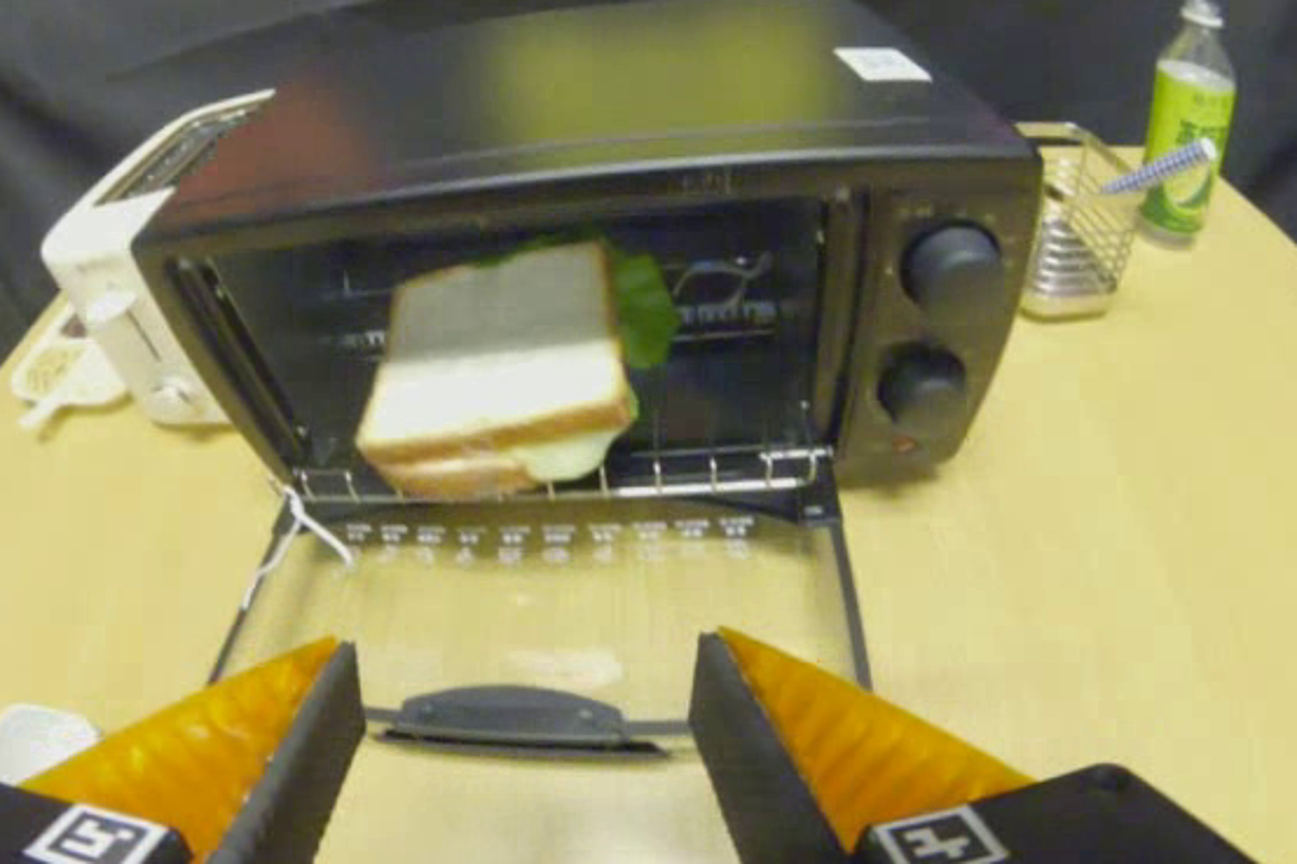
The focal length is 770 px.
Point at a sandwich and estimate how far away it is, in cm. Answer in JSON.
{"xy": [499, 382], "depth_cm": 29.4}
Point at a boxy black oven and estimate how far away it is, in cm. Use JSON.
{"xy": [635, 202], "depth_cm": 23.6}
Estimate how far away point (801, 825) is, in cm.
8.1
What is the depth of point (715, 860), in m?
0.21
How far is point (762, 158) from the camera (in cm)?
22.5
